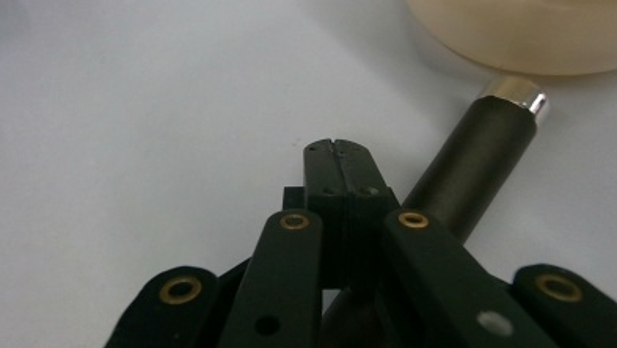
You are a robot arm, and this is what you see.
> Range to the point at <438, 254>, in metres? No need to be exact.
Approximately 0.06 m.
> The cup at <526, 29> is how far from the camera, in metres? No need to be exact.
0.10 m or so.
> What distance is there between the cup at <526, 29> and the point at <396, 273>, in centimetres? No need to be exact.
That's roughly 8 cm.
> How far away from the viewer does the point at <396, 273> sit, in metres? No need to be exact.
Approximately 0.07 m.
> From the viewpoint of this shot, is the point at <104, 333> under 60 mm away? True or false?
false
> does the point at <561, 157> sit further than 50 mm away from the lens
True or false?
true
